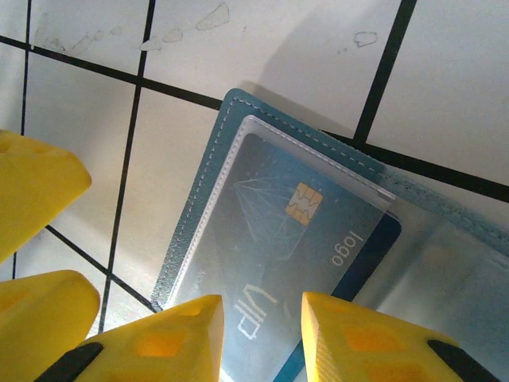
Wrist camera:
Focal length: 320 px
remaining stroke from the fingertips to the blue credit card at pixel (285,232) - 1.6 cm
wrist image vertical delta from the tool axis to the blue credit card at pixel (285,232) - Up: 1.7 cm
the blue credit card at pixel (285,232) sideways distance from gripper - Right: 0.8 cm
